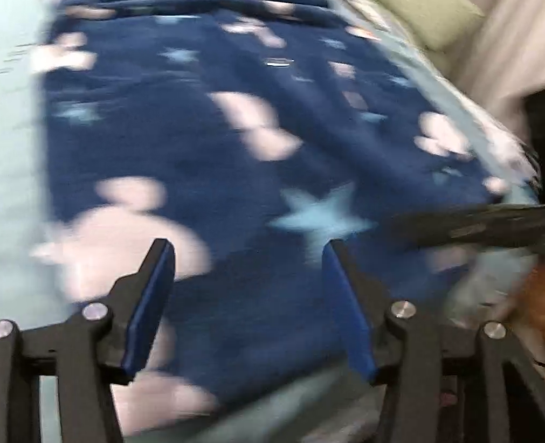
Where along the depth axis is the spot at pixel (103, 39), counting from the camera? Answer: From the lens, the spot at pixel (103, 39) is about 230 millimetres away.
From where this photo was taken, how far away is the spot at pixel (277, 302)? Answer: Looking through the camera, the spot at pixel (277, 302) is about 163 millimetres away.
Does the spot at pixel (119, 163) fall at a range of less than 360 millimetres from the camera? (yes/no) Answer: yes
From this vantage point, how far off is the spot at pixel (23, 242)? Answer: The spot at pixel (23, 242) is at a depth of 155 millimetres.
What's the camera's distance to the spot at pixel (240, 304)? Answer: The distance between the lens and the spot at pixel (240, 304) is 156 millimetres.
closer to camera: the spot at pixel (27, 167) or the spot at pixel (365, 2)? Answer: Out of the spot at pixel (27, 167) and the spot at pixel (365, 2), closest to the camera is the spot at pixel (27, 167).
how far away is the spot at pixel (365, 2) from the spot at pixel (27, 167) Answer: Taking depth into account, the spot at pixel (27, 167) and the spot at pixel (365, 2) are 1034 millimetres apart.
